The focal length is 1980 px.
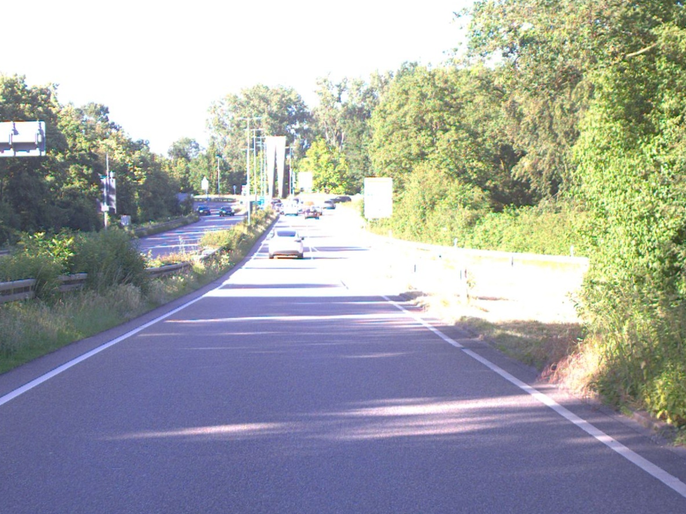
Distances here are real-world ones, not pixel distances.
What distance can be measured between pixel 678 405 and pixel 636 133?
23.1m

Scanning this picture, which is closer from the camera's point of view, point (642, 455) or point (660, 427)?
point (642, 455)

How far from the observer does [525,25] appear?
29160mm

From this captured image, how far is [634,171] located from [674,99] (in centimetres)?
264

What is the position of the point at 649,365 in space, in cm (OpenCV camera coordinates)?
(267, 94, 1733)

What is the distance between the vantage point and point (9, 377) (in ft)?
69.9

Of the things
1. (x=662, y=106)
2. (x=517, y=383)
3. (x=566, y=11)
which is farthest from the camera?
(x=662, y=106)

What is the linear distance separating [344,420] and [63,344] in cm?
1053

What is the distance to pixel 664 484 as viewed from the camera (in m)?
12.9

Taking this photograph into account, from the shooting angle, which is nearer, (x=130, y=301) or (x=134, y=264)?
(x=130, y=301)

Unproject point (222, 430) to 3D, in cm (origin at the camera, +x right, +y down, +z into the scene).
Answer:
(-98, 140, 1600)

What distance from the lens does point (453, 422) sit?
56.0 feet

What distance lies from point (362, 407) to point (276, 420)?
1.49 m

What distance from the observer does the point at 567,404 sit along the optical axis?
19.2 metres

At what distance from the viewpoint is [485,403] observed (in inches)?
755

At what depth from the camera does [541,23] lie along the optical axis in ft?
95.3

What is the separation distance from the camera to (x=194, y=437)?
606 inches

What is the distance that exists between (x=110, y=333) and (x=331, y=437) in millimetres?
16284

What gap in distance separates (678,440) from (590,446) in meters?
0.68

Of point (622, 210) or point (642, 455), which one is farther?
point (622, 210)

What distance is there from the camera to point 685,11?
3014 cm

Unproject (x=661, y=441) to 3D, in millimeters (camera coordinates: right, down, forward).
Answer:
(2503, 1443, 15677)

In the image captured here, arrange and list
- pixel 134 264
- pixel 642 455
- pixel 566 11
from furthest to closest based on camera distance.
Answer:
pixel 134 264
pixel 566 11
pixel 642 455
